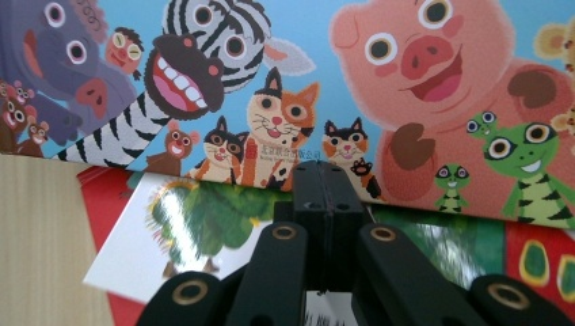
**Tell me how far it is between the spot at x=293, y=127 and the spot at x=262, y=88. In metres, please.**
0.021 metres

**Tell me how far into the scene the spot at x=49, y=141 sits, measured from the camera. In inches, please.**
5.1 inches

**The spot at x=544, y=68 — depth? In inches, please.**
3.5 inches

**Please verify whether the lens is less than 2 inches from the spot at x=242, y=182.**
no

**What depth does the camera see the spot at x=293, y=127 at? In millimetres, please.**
94 millimetres

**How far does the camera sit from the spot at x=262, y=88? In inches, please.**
4.1 inches

